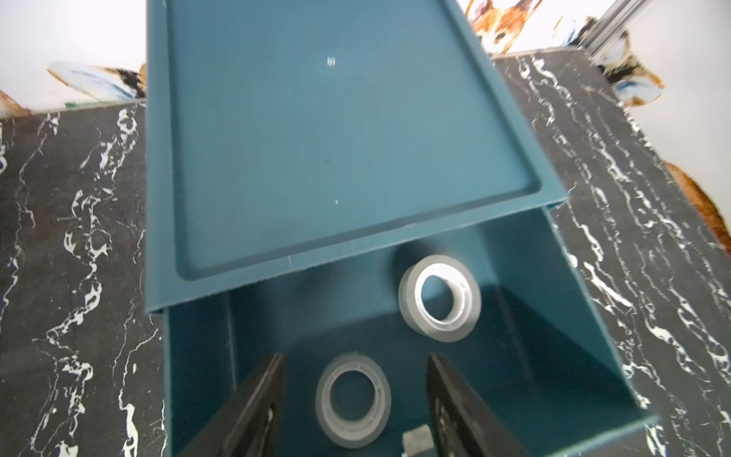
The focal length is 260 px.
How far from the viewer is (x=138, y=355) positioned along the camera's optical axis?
0.28 meters

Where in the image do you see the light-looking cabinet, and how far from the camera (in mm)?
(317, 138), 123 mm

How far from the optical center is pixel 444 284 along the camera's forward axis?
0.17 meters

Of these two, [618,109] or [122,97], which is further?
[618,109]

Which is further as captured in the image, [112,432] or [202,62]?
[112,432]

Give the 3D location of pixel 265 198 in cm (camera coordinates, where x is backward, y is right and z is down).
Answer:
(-11.0, -4.0, -1.0)

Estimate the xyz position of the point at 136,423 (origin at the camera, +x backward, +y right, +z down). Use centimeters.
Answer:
(-25.8, -22.3, 19.0)

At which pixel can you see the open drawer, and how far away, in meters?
(600, 347), 0.117 meters

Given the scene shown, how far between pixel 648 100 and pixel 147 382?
87.6cm

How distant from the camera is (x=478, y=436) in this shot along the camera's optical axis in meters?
0.06

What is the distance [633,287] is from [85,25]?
2.562 feet

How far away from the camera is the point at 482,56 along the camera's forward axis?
14.7 centimetres

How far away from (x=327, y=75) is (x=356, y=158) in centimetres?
5.0

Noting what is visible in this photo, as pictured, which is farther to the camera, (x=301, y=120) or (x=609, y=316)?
(x=609, y=316)

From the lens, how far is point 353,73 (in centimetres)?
13.8

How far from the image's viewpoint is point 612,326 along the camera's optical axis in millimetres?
332

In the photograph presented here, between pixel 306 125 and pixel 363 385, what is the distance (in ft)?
0.46

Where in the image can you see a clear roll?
[355,400]

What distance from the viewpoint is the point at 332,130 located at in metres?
0.13

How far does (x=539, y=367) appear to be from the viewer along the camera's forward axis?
0.505 feet
